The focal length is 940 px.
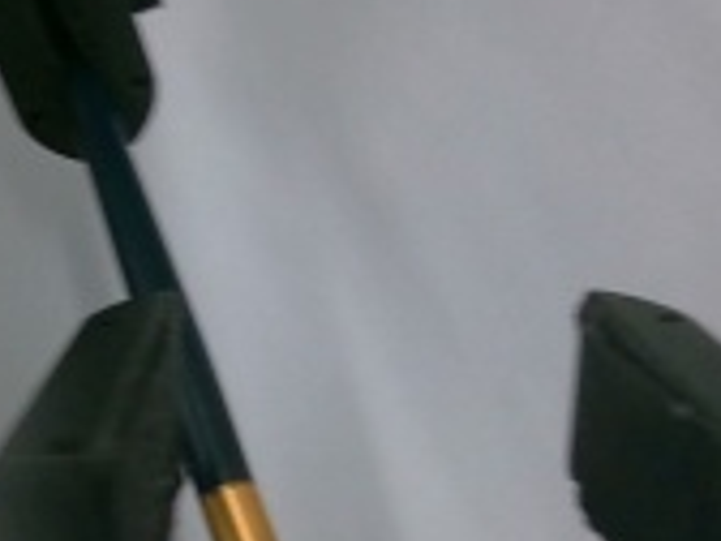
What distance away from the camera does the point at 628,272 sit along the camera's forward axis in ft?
0.675

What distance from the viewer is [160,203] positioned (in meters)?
0.206

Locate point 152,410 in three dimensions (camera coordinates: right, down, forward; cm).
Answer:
(-1.8, 1.2, 8.0)

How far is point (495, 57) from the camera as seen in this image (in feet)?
0.722

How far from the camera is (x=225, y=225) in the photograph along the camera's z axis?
20.5 cm

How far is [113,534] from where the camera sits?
0.068m

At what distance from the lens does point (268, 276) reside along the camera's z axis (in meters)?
0.202

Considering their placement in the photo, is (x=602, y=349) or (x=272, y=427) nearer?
(x=602, y=349)

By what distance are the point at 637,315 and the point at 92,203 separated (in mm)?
143

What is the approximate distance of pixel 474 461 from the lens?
19.2 centimetres

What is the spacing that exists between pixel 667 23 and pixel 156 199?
12.5cm

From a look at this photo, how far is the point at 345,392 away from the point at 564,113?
81 millimetres

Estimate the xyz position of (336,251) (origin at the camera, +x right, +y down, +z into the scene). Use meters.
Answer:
(-0.006, -0.004, 0.204)

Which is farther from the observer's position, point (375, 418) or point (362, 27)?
point (362, 27)

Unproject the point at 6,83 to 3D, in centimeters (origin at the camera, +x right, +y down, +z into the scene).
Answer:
(-5.4, -2.8, 13.8)

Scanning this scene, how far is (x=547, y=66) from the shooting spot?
22.0 cm

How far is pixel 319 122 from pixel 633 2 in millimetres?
80

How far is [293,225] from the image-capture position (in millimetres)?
205

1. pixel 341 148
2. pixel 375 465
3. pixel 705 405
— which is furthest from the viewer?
pixel 341 148

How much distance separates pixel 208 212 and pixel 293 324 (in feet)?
0.105

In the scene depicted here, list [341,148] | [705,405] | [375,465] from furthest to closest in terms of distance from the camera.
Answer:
[341,148], [375,465], [705,405]

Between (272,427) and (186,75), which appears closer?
(272,427)
